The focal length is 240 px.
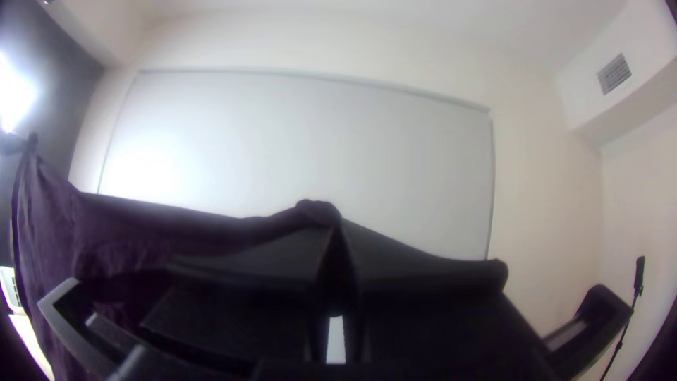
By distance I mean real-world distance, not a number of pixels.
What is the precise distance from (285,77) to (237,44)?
0.30 meters

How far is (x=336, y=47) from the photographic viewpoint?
91.2cm

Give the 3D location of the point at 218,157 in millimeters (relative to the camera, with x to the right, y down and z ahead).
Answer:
(-441, -15, 815)

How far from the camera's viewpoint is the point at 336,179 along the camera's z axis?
2.630ft

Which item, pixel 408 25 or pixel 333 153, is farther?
pixel 408 25

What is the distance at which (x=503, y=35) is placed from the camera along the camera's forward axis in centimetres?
88.8

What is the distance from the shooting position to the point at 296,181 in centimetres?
79.8

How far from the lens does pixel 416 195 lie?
793mm

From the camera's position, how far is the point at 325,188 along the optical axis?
0.79 meters

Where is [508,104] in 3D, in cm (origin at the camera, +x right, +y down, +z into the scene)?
(77.0, -25.9, 88.1)

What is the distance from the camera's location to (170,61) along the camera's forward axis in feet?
2.91

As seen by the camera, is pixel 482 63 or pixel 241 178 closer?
pixel 241 178

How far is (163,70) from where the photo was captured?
894 mm

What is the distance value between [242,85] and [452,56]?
0.91 metres

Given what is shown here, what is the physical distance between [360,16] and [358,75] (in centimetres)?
33.7

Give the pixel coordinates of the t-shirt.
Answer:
(156, 226)

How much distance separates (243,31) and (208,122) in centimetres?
44.9

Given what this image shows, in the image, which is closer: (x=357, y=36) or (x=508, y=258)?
(x=508, y=258)
